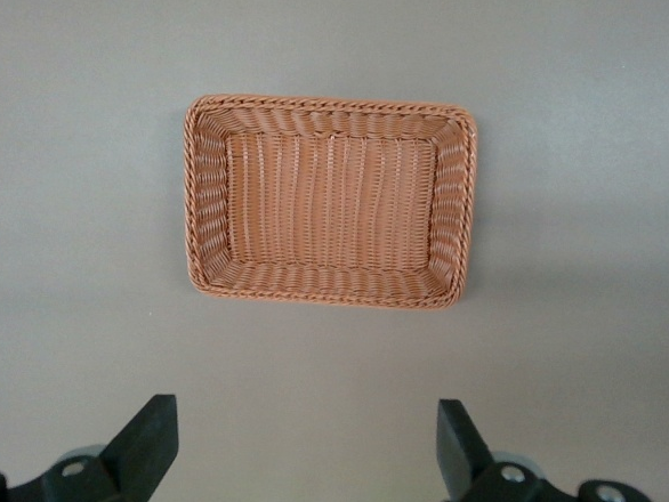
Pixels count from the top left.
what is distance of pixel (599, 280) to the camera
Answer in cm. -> 59.3 cm
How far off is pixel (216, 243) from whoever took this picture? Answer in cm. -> 58.3 cm
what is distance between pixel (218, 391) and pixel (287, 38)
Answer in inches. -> 19.4 in
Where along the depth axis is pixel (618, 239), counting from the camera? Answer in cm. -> 58.4 cm
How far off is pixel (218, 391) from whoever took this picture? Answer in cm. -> 64.1 cm
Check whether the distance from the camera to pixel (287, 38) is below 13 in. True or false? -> false
